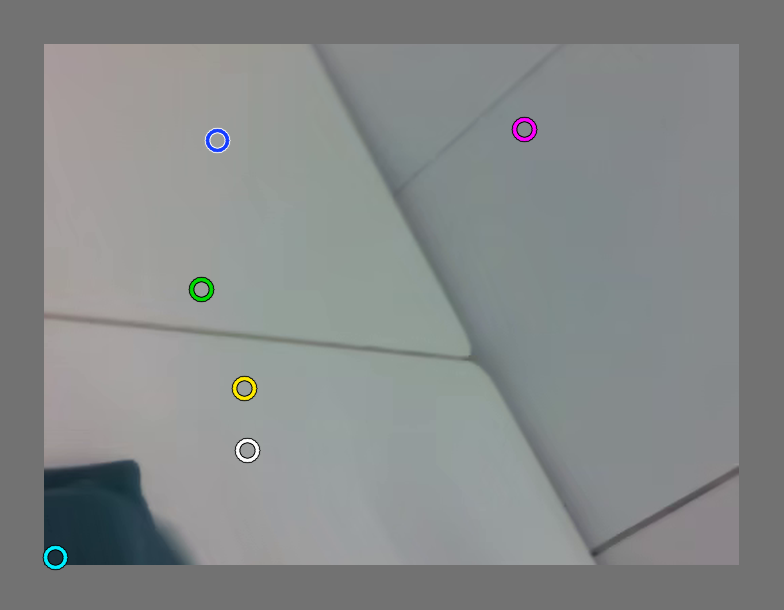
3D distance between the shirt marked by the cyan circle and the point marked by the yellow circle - 161 mm
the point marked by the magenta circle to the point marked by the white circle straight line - 445 mm
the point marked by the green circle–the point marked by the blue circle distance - 166 mm
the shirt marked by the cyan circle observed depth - 304 mm
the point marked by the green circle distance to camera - 474 mm
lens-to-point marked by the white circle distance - 423 mm
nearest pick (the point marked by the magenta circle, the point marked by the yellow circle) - the point marked by the yellow circle
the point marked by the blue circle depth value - 598 mm
